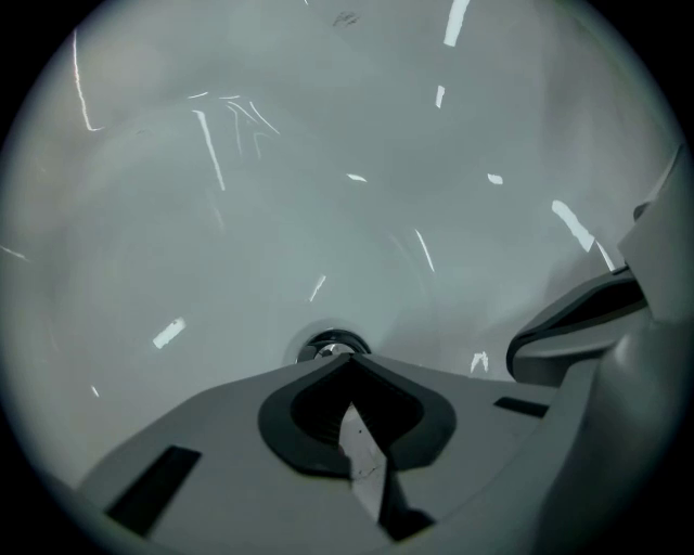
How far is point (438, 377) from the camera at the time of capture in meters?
0.065

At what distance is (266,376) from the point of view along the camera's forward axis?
7.0 centimetres

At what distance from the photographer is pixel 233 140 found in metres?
0.137

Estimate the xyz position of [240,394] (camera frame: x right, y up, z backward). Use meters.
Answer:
(-0.047, -0.052, -0.055)

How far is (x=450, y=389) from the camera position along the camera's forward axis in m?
0.055

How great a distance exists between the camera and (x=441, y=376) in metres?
0.065

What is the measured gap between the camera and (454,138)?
142 millimetres

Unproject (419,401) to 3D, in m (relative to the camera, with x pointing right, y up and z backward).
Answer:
(0.029, -0.050, -0.053)

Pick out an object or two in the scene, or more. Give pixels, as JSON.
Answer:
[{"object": "stopper", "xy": [331, 348]}]

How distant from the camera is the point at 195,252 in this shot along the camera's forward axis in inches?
4.64

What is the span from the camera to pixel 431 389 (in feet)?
0.191
